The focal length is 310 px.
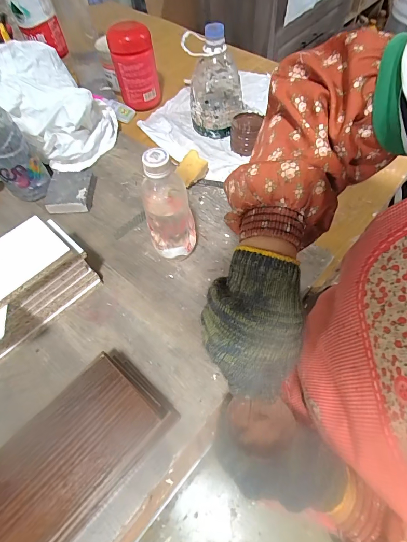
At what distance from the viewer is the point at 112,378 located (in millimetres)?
315

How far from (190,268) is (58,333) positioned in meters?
0.197

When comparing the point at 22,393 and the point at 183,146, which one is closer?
the point at 22,393

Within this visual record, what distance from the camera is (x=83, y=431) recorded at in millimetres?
291

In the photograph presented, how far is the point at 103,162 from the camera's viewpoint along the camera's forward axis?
0.577 meters

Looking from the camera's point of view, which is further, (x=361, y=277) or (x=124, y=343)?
(x=124, y=343)

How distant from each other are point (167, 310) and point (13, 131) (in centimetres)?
34.9

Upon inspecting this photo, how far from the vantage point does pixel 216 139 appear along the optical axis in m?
0.605

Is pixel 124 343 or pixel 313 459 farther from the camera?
pixel 124 343

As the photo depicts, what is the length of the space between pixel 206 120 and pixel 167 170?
309 mm

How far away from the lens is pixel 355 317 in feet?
0.773

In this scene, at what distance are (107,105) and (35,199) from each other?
0.239 meters

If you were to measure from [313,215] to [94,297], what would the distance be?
0.312m

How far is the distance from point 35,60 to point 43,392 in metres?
0.602

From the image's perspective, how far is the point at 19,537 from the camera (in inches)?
9.88

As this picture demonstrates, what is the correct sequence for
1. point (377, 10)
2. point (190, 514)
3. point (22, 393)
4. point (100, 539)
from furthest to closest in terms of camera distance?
point (377, 10), point (190, 514), point (22, 393), point (100, 539)

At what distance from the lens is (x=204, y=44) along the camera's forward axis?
51.9 centimetres

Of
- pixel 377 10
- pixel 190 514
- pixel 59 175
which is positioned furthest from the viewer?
pixel 377 10

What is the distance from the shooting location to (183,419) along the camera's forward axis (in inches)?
13.52

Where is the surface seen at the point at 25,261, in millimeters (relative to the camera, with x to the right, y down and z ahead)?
(-217, -11, 375)

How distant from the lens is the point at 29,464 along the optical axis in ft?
0.920

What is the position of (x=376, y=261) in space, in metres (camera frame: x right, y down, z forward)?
(0.129, -0.007, 0.231)

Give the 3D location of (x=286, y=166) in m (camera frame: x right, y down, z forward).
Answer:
(0.062, -0.079, 0.231)
